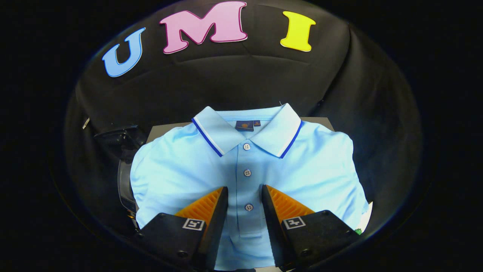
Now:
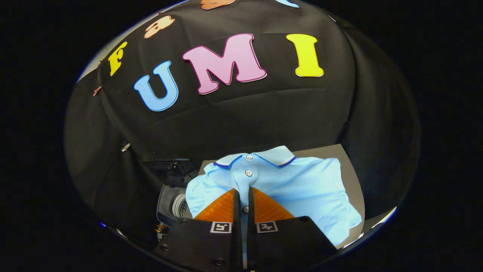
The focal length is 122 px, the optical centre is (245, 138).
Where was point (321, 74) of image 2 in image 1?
[308, 50]
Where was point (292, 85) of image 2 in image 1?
[273, 53]
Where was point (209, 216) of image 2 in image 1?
on the gripper
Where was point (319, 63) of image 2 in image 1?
[309, 40]
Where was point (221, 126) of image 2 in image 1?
[182, 90]
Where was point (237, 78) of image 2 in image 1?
[212, 37]
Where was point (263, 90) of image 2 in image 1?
[239, 52]
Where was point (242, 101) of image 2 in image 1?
[210, 62]
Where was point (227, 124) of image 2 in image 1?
[189, 88]
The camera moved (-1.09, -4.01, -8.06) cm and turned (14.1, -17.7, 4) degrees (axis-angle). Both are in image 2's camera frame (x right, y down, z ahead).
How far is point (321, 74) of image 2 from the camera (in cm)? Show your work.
Match in image 1: (308, 50)
Lens distortion: too large to triangulate
Estimated depth ≈ 45.6 cm
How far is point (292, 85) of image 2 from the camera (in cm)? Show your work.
Match in image 1: (273, 53)
Lens distortion: too large to triangulate
Estimated depth ≈ 52.5 cm
